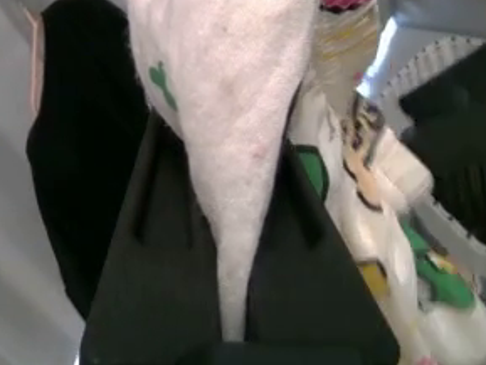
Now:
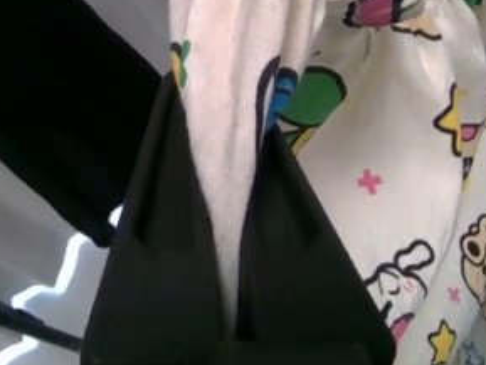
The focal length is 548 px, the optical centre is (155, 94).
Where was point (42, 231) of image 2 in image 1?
[55, 329]
